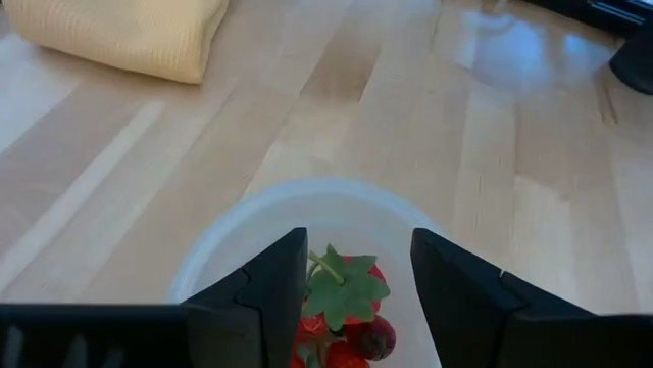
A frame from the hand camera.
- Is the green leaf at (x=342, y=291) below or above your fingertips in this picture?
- Below
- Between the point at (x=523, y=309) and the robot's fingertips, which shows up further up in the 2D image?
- The robot's fingertips
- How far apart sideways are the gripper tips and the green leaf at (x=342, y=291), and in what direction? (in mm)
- Left 5 mm
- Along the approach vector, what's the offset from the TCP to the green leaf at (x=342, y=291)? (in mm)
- 14 mm
